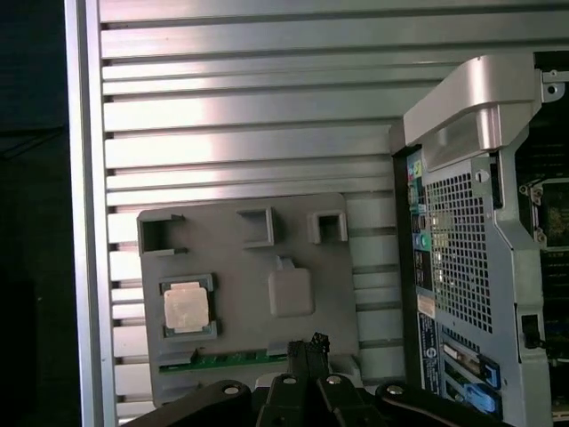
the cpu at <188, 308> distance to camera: 34.9 centimeters
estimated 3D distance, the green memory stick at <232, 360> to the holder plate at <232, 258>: 10.1 centimeters
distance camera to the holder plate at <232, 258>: 36.6 centimeters
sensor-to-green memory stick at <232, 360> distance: 34.5 centimeters
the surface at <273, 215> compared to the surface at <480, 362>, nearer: the surface at <480, 362>
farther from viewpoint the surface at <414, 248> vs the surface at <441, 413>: the surface at <414, 248>
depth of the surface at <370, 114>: 38.0 centimeters
